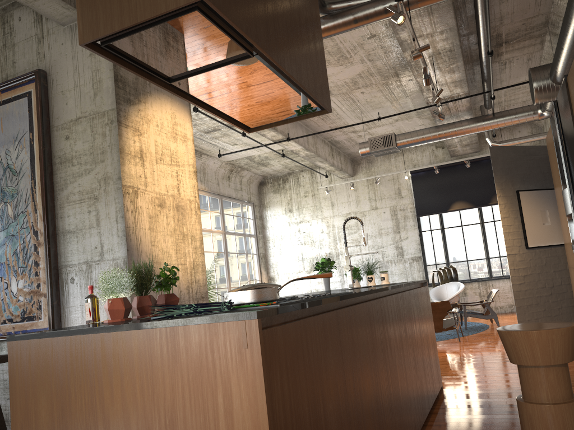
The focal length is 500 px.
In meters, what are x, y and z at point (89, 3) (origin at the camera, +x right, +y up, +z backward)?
(-0.88, 1.02, -2.22)

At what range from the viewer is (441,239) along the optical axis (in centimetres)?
1486

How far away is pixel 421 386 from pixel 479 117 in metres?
7.80

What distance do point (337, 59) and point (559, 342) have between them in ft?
23.8

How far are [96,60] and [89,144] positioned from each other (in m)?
0.96

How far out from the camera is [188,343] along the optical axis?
1826 mm

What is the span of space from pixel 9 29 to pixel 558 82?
27.0 feet

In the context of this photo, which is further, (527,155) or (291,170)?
(291,170)

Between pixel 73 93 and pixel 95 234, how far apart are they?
5.54 ft

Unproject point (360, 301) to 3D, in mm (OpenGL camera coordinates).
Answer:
(468, -448, -3155)

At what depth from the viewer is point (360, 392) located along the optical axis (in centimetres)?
270

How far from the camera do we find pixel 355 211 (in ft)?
52.0

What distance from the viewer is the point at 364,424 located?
2673 mm

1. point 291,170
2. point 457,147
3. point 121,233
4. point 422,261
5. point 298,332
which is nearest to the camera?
point 298,332

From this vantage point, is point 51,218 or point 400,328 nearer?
point 400,328

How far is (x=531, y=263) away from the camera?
7426 mm

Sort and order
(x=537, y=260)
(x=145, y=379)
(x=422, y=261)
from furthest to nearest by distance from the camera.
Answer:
(x=422, y=261) → (x=537, y=260) → (x=145, y=379)

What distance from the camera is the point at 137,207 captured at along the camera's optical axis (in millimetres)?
5550

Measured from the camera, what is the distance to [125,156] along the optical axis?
5495 mm

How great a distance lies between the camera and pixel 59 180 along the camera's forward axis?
18.8 ft

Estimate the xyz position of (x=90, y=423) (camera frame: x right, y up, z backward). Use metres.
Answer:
(-0.78, -0.77, -1.98)

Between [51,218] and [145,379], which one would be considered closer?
[145,379]

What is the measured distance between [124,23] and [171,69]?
1.57ft
